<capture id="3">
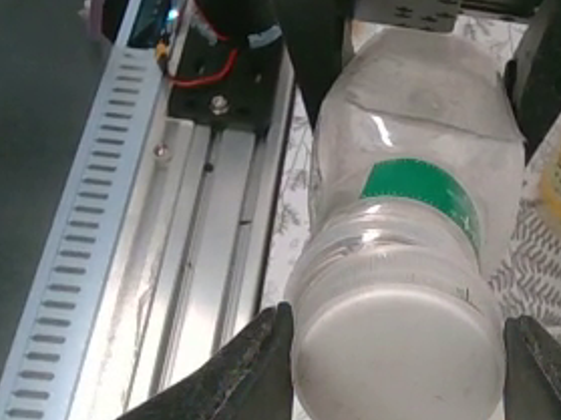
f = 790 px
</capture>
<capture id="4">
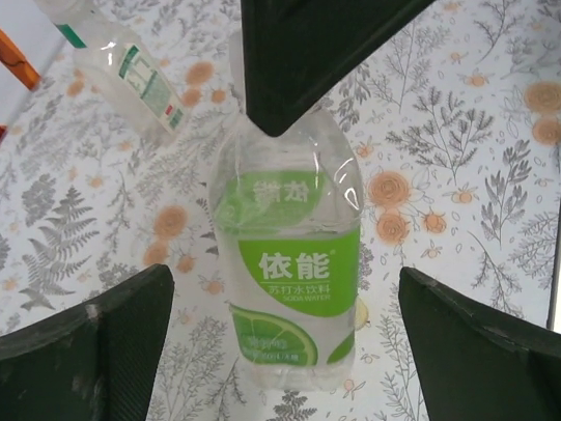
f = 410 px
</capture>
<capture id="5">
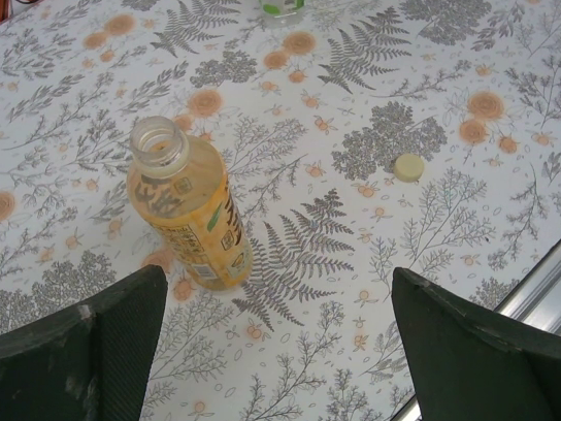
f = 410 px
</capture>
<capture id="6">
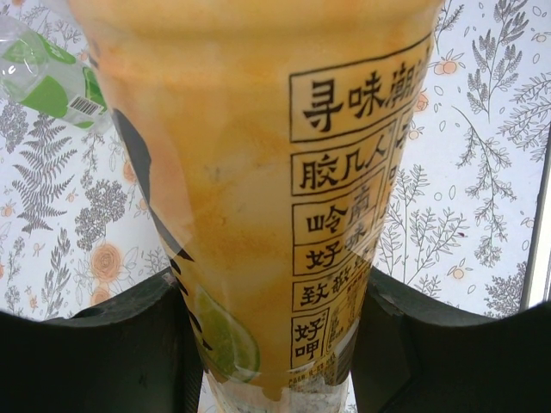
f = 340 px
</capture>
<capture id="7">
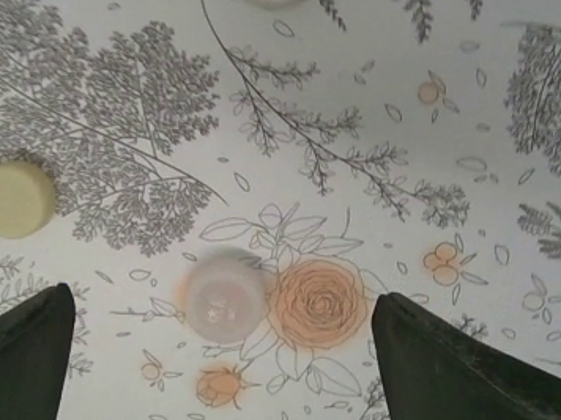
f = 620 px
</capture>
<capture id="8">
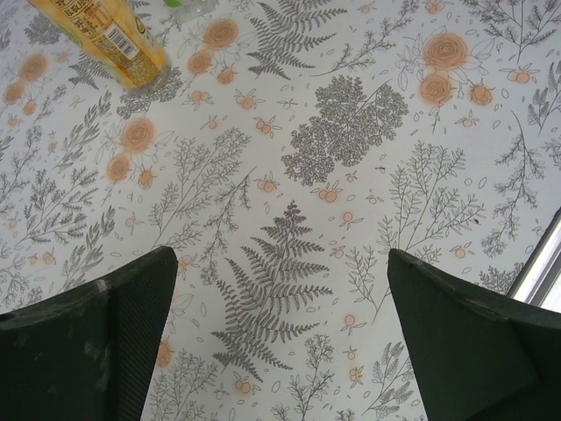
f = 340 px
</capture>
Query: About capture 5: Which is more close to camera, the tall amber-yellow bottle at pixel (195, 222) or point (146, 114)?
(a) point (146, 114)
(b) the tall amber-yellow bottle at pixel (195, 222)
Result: b
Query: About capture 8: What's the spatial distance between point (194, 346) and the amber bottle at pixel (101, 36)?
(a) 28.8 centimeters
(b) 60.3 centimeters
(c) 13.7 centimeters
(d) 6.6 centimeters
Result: a
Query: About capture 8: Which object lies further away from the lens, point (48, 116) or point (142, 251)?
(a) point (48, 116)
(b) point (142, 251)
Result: a
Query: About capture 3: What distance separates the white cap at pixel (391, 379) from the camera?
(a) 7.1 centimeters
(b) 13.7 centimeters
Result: b
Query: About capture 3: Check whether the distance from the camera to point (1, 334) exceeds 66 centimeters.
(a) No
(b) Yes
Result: a
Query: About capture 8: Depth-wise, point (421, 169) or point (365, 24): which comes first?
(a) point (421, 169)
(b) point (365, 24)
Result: a
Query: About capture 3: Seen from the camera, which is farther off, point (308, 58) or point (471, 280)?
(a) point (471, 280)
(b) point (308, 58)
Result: b
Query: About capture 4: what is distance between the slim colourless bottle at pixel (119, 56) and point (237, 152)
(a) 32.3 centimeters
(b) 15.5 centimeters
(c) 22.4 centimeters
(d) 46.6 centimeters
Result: a
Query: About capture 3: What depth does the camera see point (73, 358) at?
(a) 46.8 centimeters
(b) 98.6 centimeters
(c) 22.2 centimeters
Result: a
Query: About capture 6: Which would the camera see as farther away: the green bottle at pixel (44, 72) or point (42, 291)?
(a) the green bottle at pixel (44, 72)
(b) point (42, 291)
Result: b
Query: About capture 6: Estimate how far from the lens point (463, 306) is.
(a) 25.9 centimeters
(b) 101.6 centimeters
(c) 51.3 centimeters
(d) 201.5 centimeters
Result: a
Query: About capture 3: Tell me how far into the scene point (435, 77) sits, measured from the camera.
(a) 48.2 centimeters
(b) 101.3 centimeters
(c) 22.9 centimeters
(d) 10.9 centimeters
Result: c
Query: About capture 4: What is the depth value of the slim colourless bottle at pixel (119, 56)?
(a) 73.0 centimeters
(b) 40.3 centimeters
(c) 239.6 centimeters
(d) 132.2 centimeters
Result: b
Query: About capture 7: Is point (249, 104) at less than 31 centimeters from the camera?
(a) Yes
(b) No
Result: a
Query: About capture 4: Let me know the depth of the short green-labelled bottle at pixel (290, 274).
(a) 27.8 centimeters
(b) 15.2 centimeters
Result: b
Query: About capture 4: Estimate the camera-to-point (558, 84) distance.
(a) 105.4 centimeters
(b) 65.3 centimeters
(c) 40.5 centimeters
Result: c
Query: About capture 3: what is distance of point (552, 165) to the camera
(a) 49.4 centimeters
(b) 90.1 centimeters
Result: a
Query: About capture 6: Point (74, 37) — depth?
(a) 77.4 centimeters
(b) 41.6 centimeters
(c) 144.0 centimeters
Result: b
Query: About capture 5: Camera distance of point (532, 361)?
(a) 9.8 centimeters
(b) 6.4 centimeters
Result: b
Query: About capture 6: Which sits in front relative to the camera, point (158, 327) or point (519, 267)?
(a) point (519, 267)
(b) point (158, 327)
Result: b
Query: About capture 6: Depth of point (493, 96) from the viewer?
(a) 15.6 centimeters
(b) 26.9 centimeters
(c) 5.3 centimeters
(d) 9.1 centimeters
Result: b
